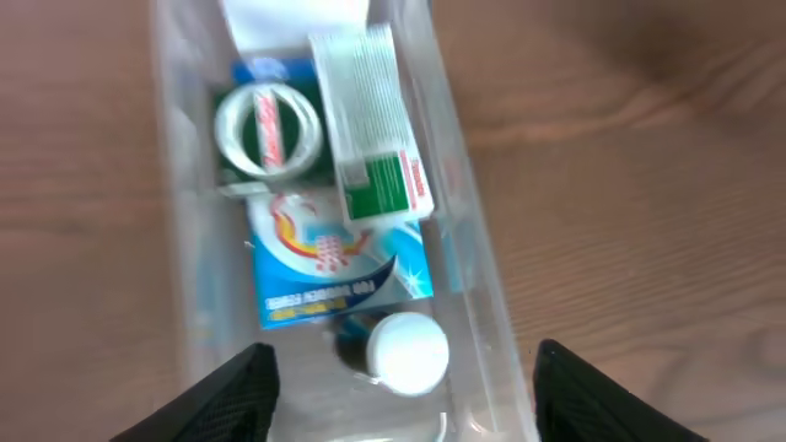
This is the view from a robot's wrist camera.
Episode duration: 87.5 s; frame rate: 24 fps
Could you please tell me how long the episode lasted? The episode lasted 87.5 s.
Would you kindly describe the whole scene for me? A clear, open container sits on a brown, wood-like surface and holds several small items, including a white and green box, a blue and white packet, a white ring and a dark object with a round white end. Two black gripper fingertips reach in from the bottom of the view. The picture is rather blurry.
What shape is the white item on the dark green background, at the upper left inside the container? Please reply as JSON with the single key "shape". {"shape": "ring"}
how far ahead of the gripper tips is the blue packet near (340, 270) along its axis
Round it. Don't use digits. Thirteen centimetres.
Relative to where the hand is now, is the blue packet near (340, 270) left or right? Left.
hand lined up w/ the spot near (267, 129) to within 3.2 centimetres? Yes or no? No.
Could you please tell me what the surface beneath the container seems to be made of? Brown wood, it seems
